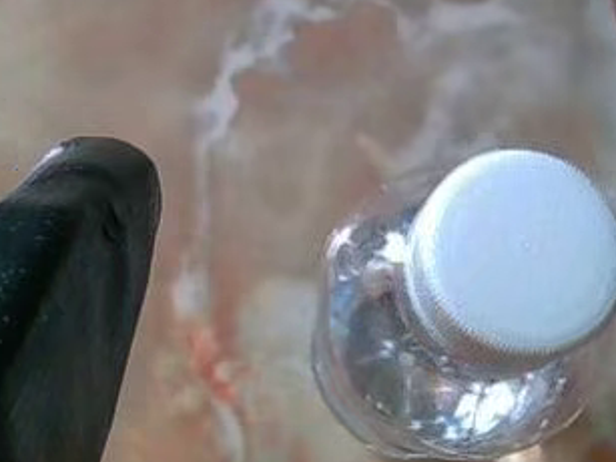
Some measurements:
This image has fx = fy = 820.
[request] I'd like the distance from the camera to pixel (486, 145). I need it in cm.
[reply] Roughly 25.7 centimeters from the viewpoint.
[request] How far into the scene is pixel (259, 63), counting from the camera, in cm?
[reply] Its depth is about 26.3 centimeters.
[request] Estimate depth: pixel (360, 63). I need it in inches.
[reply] Pixel (360, 63) sits about 10.4 inches away.
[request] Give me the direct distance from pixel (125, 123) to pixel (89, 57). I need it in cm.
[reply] Straight line: 2.7 centimeters.
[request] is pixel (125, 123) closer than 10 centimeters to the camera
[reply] No
